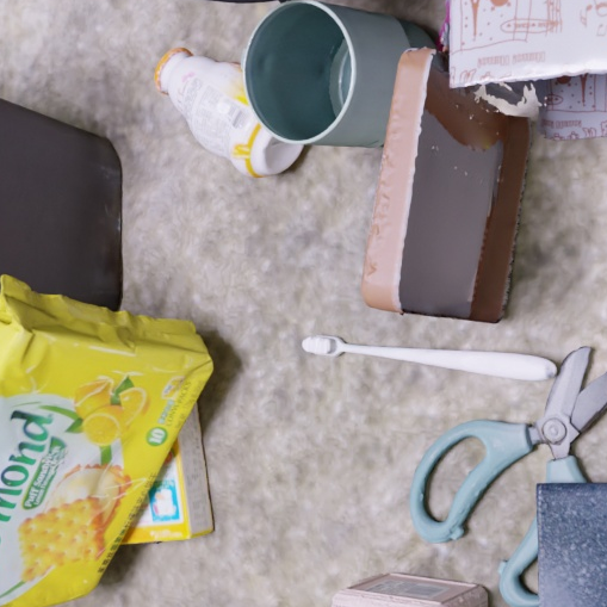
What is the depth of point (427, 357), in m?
0.693
